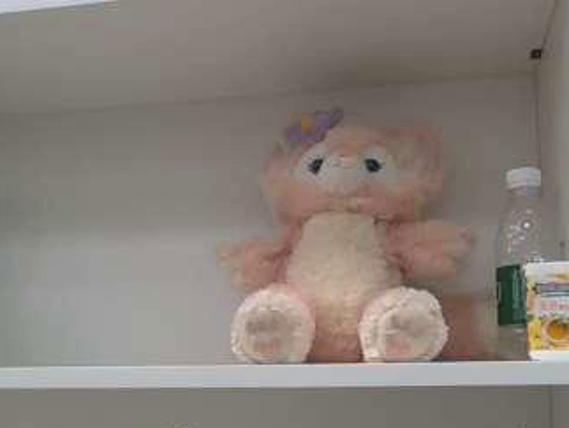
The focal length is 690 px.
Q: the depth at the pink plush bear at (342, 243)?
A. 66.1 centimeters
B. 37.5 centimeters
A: A.
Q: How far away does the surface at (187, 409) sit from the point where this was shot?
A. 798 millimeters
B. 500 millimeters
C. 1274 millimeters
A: A.
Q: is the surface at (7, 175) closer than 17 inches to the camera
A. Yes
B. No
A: B.
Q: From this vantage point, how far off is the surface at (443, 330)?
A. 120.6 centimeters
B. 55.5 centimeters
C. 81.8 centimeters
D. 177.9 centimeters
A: B.
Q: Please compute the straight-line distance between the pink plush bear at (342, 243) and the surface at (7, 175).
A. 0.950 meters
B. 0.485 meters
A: B.
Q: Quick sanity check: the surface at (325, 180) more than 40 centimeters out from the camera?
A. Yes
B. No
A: A.
